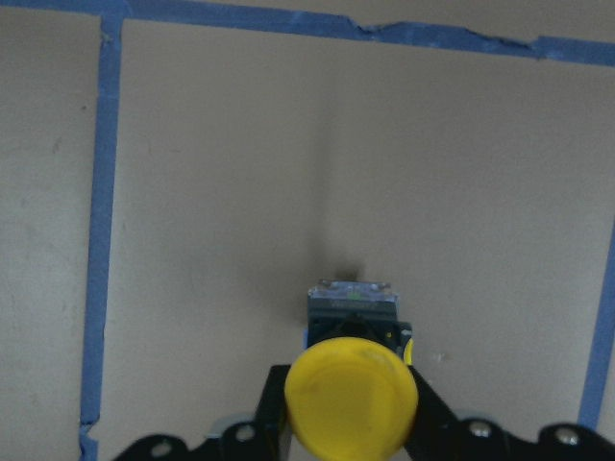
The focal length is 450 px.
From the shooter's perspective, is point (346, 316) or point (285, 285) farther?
point (285, 285)

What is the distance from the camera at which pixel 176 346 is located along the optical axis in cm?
21.5

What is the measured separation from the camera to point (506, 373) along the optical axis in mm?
213

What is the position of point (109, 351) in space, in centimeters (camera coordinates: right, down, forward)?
(-9.7, 5.8, 21.6)

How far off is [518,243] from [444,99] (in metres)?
0.074

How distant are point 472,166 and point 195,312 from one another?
14.5 cm

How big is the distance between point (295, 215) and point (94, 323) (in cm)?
11.0

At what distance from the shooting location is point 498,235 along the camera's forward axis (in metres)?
0.205

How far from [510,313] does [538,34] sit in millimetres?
126

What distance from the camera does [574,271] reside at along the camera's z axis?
0.678ft

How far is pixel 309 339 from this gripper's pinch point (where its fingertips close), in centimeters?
2.6

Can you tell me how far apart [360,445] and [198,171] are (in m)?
0.134

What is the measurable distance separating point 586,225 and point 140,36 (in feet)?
0.717

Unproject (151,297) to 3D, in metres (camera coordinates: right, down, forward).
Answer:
(-0.075, 0.032, 0.213)

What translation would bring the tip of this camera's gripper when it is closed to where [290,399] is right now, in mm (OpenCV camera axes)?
(-17, -7, -26)

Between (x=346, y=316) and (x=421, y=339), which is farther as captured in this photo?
(x=421, y=339)

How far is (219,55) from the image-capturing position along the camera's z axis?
0.651 ft

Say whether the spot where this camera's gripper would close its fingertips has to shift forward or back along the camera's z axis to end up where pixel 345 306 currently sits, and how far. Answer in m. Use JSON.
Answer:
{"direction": "forward", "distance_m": 0.026}

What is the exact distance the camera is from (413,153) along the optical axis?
7.95 inches

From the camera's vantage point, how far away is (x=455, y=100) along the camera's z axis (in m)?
0.199

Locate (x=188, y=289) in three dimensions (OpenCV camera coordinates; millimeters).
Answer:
(-57, 28, 212)

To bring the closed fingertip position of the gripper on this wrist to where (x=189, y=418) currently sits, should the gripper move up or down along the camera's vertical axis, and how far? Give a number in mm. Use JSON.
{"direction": "down", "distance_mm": 35}

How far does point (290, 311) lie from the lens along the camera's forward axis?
21.2 cm

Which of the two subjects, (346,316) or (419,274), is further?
(419,274)

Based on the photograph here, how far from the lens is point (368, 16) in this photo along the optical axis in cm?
19.5
